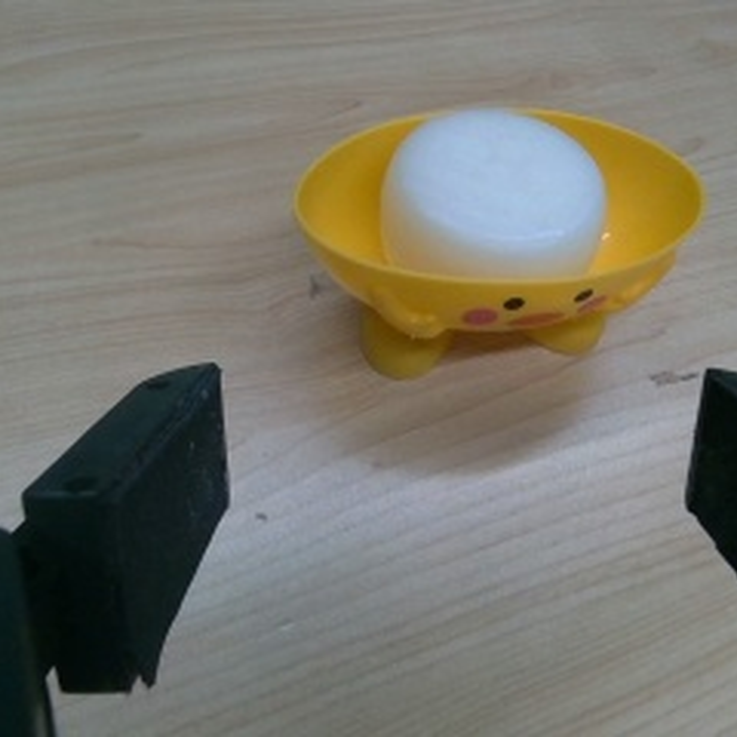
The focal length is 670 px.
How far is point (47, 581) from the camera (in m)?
0.066
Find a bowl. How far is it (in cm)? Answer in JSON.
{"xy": [649, 216], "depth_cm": 21.9}
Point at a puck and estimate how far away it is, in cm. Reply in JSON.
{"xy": [492, 188], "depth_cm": 18.4}
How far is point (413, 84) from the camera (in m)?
0.320
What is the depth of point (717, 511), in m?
0.091
